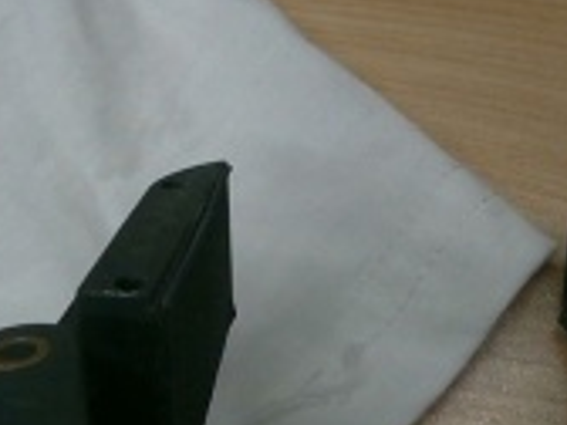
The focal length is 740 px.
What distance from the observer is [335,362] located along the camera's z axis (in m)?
0.114

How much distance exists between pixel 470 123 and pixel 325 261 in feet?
0.116

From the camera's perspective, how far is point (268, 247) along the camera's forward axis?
112 millimetres

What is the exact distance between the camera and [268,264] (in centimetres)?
11.4

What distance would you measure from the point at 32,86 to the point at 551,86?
99 millimetres

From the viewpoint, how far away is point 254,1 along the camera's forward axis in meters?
0.144

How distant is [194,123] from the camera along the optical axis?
0.136 m

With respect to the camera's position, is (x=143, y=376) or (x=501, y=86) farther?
(x=501, y=86)

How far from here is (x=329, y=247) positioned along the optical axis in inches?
4.64

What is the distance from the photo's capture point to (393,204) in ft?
0.396

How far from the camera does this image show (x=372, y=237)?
0.391 ft

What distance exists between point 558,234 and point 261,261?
47mm

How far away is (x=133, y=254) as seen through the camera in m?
0.077

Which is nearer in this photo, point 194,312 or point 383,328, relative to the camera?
point 194,312

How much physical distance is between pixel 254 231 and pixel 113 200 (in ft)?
0.110

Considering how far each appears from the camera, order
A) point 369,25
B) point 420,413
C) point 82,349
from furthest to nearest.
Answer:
point 369,25 → point 420,413 → point 82,349

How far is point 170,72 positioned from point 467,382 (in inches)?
3.10

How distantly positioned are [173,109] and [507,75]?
0.061 metres

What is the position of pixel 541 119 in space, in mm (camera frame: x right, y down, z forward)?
(45, -16, 123)

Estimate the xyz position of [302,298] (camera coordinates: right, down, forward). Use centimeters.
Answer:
(0.3, 1.3, 11.7)

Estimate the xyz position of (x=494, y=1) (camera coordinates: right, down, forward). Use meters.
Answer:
(0.040, -0.040, 0.133)

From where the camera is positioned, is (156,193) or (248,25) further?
(248,25)

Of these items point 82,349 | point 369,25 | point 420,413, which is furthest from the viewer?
point 369,25
